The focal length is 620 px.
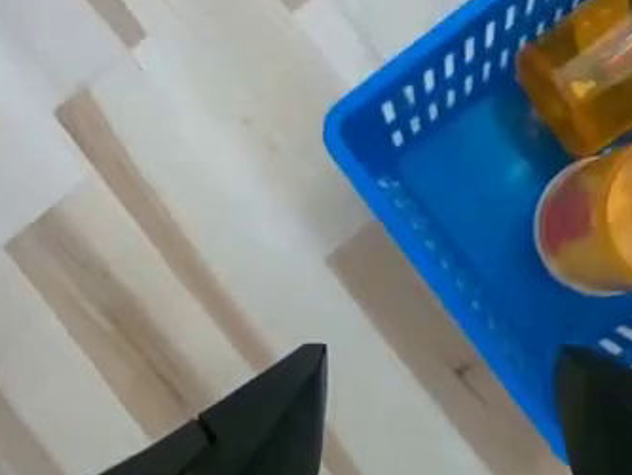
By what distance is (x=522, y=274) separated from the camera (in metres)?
0.199

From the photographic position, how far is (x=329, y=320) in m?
0.209

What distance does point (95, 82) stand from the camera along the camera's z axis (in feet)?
0.743

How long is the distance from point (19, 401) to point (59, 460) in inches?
0.99

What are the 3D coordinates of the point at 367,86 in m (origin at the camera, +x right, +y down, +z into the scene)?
(0.013, -0.038, 0.156)

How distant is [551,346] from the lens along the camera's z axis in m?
0.196

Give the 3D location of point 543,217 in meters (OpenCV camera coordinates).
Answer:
(0.071, -0.006, 0.184)

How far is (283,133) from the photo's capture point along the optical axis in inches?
8.47

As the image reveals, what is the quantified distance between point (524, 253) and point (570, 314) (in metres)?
0.025

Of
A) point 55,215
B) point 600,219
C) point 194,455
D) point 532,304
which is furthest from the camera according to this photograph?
point 55,215

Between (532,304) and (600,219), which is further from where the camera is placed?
(532,304)

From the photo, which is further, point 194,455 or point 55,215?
point 55,215

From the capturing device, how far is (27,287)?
22.7cm

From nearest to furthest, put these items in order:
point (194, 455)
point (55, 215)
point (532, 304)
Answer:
point (194, 455) < point (532, 304) < point (55, 215)

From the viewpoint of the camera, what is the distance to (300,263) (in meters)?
0.212

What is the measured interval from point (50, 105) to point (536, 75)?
0.545 feet

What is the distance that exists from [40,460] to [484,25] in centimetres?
20.4

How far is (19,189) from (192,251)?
66mm

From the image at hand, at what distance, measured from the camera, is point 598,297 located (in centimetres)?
19.4

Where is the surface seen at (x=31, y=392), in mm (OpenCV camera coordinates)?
(-99, 55, 224)

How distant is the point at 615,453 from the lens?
0.255 ft

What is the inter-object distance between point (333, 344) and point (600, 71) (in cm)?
11.9

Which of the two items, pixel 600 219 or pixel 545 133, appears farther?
pixel 545 133
